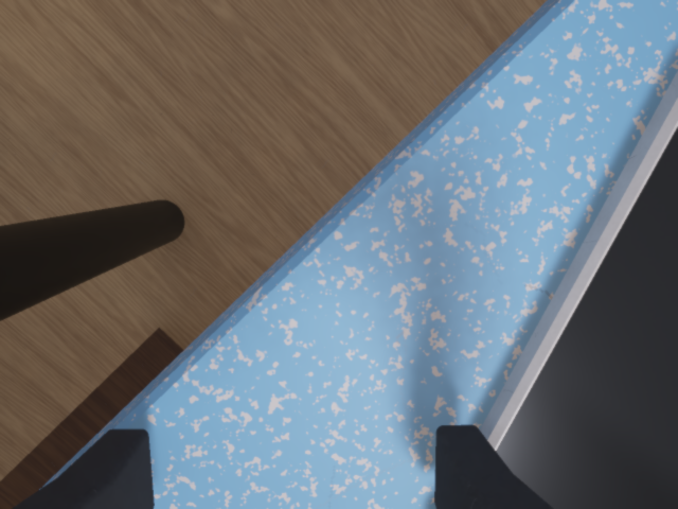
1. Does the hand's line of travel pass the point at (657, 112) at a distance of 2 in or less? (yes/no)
no
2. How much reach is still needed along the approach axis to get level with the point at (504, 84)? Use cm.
Counting only the direction the gripper points, the point at (504, 84) is ahead of the jaw tips by 1.0 cm.
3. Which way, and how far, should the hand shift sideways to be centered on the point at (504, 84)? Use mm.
For the fingers to line up with the point at (504, 84), the hand should shift 44 mm to the right.
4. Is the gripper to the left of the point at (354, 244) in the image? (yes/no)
yes
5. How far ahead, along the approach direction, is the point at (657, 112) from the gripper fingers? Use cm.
The forward offset of the point at (657, 112) from the gripper's fingertips along the gripper's axis is 0.8 cm.
